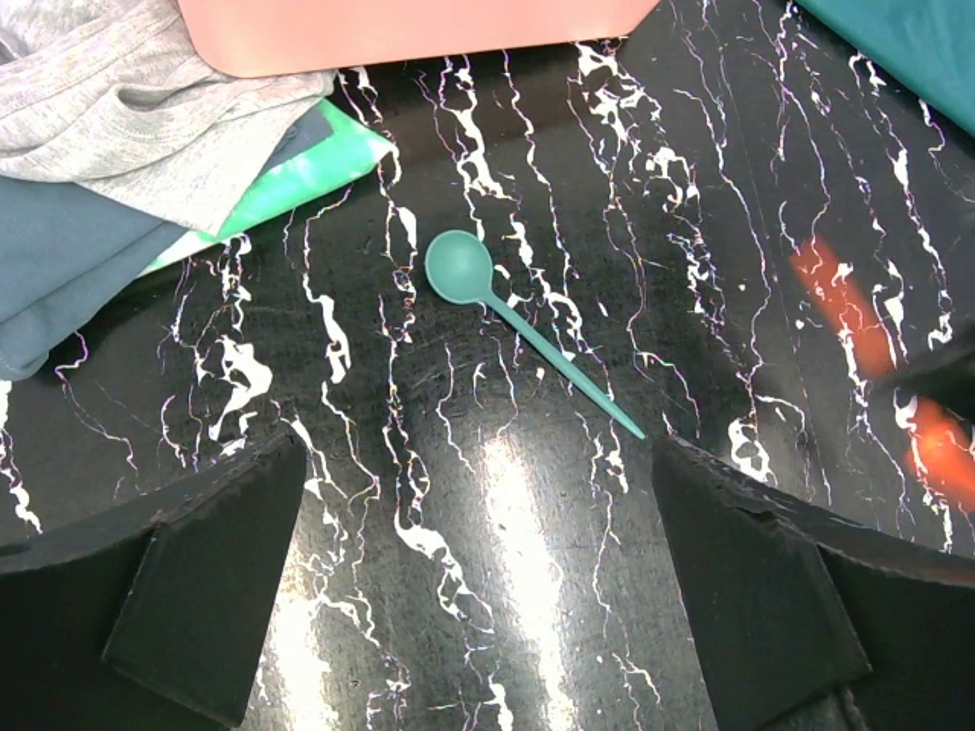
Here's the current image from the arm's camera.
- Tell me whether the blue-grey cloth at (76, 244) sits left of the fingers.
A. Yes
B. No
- A.
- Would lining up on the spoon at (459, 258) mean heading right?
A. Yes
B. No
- B.
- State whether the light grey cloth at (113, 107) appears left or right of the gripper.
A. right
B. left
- B.
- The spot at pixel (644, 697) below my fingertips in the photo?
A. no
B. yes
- B.
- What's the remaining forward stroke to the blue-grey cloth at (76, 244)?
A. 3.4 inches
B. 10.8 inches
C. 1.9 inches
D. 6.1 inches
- D.
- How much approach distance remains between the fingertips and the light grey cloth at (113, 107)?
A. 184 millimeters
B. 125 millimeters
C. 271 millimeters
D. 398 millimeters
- A.
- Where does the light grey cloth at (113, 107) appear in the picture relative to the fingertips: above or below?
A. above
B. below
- A.
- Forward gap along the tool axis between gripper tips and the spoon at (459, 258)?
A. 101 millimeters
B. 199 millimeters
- B.
